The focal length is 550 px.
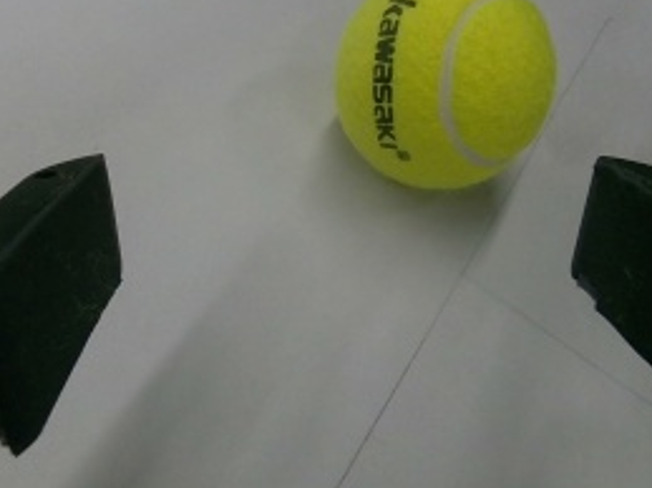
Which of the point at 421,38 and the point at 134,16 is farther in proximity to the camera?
the point at 134,16

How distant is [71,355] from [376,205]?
0.119 meters

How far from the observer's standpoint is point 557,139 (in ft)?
0.729

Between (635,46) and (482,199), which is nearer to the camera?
(482,199)

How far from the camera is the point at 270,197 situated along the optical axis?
17.5cm

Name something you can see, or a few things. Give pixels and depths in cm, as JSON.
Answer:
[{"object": "ball", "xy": [446, 71], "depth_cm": 14.2}]

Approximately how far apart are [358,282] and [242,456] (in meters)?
0.060

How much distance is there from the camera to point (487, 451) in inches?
5.95

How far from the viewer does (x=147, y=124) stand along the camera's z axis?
0.585ft

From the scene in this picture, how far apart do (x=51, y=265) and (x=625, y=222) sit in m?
0.087

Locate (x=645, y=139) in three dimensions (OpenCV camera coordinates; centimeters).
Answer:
(13.7, -4.5, 23.6)

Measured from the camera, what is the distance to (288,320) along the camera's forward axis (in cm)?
15.6

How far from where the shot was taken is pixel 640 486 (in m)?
0.157

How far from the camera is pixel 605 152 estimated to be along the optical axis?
0.225 metres

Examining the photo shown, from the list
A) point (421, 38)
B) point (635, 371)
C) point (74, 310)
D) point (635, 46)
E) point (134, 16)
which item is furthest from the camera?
point (635, 46)

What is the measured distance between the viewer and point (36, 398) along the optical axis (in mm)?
75

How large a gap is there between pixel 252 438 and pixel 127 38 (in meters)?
0.147

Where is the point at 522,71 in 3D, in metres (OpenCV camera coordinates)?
(0.052, -0.046, 0.145)
